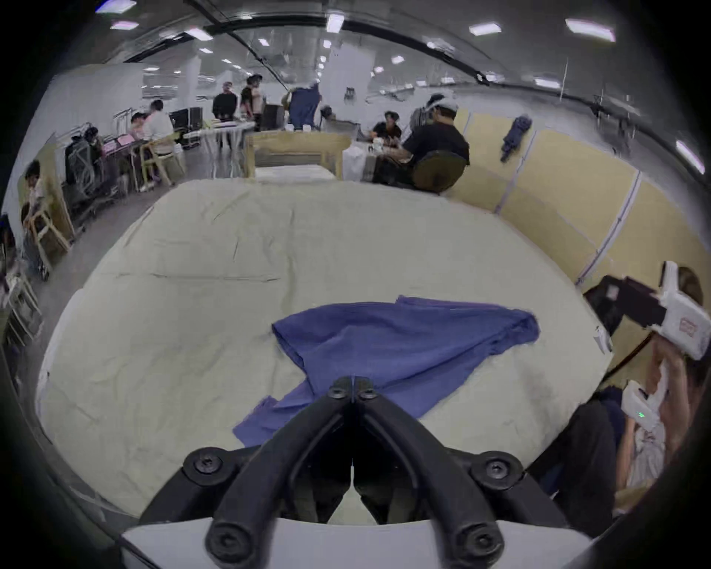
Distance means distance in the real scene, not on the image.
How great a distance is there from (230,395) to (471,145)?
8.841 ft

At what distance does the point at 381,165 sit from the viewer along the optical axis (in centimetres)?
165.2

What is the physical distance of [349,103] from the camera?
442.0cm

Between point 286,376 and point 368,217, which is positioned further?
point 368,217

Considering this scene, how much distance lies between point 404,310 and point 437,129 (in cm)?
152.6

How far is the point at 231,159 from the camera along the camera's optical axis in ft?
4.407

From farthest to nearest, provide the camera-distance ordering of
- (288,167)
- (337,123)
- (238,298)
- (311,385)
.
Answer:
(337,123)
(288,167)
(238,298)
(311,385)

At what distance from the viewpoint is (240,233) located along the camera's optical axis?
1.512ft

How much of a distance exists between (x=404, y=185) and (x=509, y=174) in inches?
40.06

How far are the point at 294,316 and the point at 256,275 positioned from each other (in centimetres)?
13.6

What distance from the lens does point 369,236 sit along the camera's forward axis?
1.851 feet

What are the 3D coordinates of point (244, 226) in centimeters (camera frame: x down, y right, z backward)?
(-15.5, -29.0, -48.8)

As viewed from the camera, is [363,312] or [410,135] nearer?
[363,312]

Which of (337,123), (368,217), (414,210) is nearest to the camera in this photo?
(368,217)

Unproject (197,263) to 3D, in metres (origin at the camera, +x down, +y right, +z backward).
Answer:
(-0.046, -0.334, -0.364)

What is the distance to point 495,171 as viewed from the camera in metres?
1.527

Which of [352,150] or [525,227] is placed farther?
[352,150]

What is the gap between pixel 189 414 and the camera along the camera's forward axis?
184mm

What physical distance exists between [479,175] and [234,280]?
7.592 feet

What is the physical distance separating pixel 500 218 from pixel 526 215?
41.5cm

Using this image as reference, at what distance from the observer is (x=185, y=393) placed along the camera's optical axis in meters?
0.201

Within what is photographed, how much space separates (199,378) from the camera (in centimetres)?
22.3

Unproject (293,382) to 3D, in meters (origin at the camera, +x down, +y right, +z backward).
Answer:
(0.132, -0.085, -0.259)
